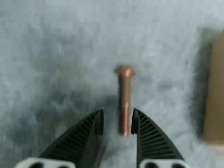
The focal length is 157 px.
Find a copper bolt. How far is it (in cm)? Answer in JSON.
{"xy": [124, 98], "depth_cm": 15.9}
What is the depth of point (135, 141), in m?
0.149
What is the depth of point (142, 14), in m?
0.229
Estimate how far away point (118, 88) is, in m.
0.170
